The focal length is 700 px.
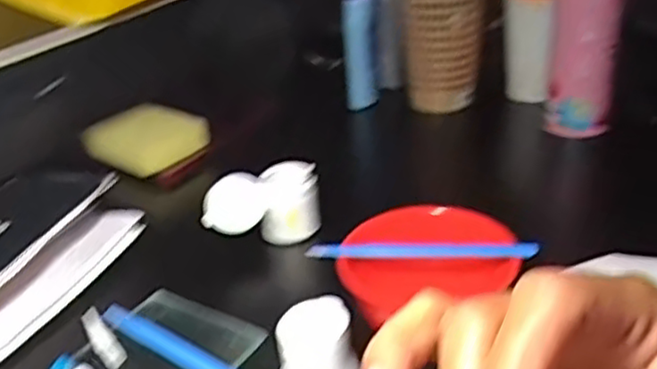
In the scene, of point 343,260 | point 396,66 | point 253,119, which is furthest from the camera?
point 253,119

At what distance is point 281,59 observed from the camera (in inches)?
34.76

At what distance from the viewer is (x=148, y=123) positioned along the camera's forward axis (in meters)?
0.697

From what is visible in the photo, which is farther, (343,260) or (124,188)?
(124,188)

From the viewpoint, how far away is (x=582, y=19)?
609mm

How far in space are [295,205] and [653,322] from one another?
0.368 m

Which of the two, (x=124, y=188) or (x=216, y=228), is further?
(x=124, y=188)

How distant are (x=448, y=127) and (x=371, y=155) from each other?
13.4 cm

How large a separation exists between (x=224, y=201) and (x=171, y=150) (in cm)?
15.6

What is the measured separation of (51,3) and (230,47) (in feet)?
1.154

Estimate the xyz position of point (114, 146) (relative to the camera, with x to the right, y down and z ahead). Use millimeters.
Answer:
(-207, -36, 676)

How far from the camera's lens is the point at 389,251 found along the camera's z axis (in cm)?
44.5

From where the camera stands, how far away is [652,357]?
0.684 ft

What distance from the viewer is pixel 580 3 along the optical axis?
23.73 inches

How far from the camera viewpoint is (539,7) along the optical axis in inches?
28.71

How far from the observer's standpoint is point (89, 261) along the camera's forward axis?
53.9 centimetres

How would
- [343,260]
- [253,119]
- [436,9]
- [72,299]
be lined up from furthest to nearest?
[253,119], [436,9], [72,299], [343,260]

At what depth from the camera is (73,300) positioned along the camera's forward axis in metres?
0.518

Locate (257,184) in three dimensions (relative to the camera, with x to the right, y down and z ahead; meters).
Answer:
(-0.056, 0.000, 0.551)

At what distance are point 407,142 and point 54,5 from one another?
0.431 metres

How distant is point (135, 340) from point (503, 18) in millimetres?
539

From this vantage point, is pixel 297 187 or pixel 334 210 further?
pixel 334 210

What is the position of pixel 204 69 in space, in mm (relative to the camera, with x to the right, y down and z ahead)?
(-154, -143, 868)
